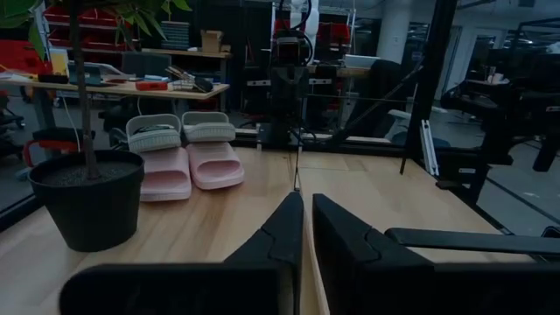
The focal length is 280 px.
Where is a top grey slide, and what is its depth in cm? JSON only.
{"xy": [152, 129], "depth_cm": 49.9}
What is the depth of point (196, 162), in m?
0.52
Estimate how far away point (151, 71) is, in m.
2.77
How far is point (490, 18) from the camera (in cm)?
360.9
